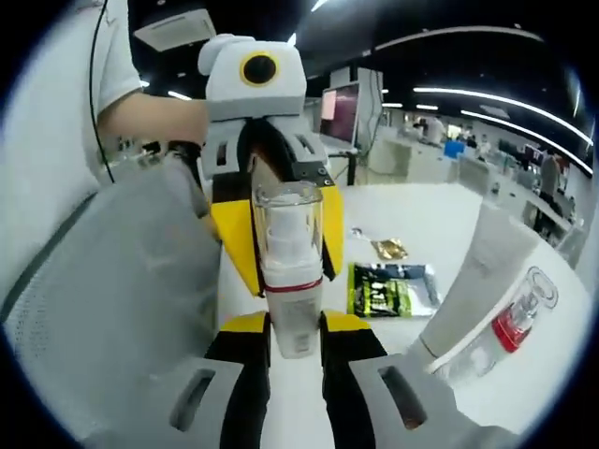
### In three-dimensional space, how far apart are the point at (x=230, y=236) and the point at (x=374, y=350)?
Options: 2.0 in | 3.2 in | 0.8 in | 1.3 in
3.2 in

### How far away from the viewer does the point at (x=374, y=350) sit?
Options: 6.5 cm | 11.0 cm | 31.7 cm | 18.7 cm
6.5 cm

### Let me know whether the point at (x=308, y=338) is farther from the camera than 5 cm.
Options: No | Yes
Yes

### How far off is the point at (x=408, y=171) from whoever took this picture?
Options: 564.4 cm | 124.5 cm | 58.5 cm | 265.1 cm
265.1 cm

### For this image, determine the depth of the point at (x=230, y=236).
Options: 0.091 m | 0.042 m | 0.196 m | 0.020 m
0.091 m

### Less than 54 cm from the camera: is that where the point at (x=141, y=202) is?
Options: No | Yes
Yes

